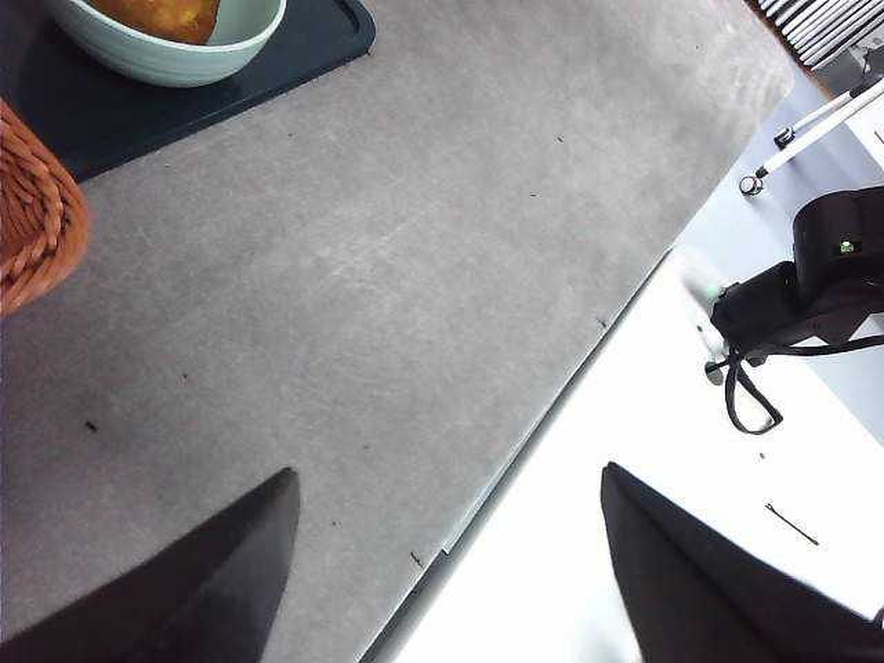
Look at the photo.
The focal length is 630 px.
(1) The bowl at [148, 58] should sit in the middle of the final image. Trimming is not allowed, only adding canvas: which side, left or right?
Solution: left
(2) After a horizontal flip of this frame, like a selfie preview, where would the brown oval fruit at [185, 21] appear: right or left?
Solution: right
(3) If I flick the brown oval fruit at [185, 21] sideways toward whichever left-or-right border of the image is farthest, does it go left or right?
Solution: right
